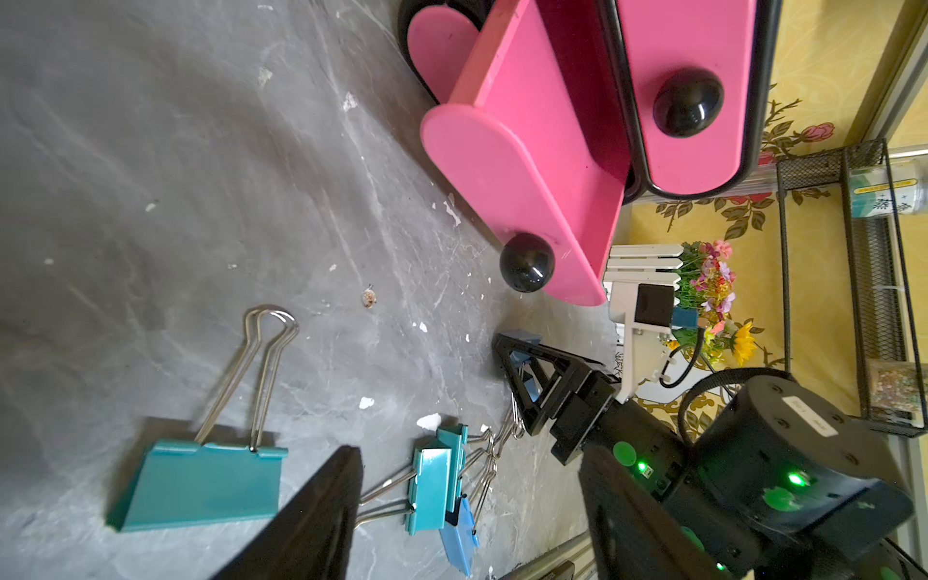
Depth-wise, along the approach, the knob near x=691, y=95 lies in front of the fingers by 5 inches.
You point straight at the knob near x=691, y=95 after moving 4 inches right and 4 inches up.
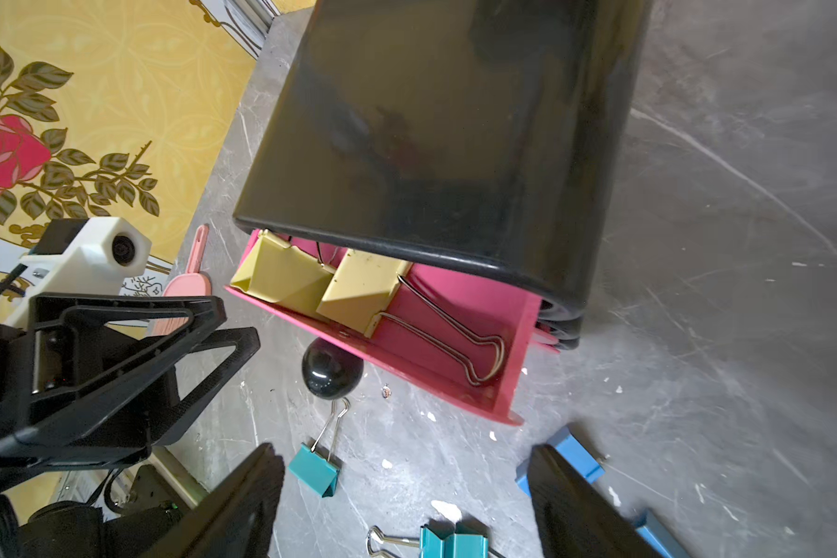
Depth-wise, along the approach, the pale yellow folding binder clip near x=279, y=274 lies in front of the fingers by 4 inches.
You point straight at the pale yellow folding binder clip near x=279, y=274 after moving 3 inches left and 0 inches up.
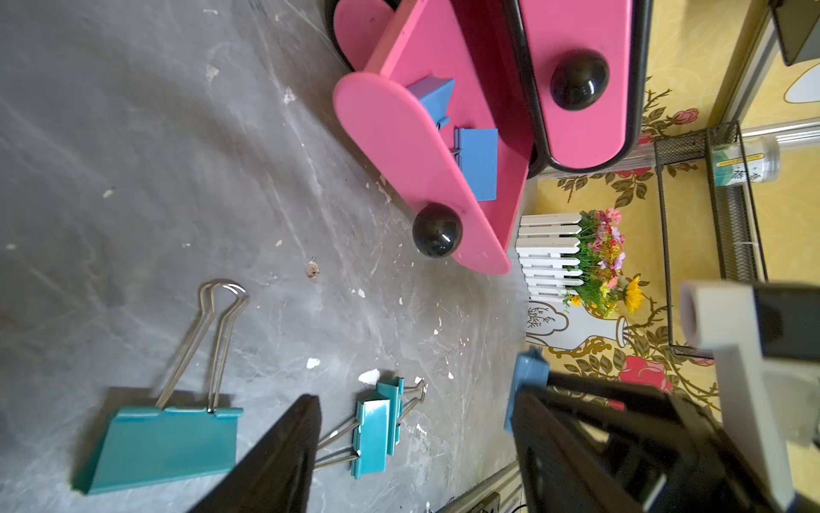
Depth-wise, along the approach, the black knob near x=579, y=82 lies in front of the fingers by 5 inches.
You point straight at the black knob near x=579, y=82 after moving 4 inches right and 4 inches up.
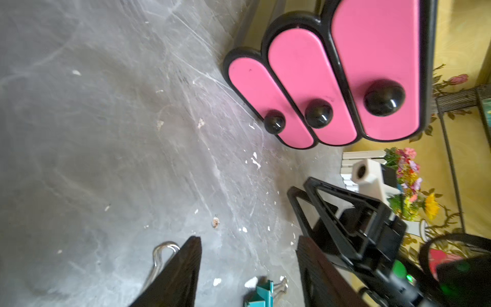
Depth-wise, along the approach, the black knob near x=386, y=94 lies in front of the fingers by 3 inches.
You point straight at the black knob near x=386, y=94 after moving 5 inches right and 2 inches up.
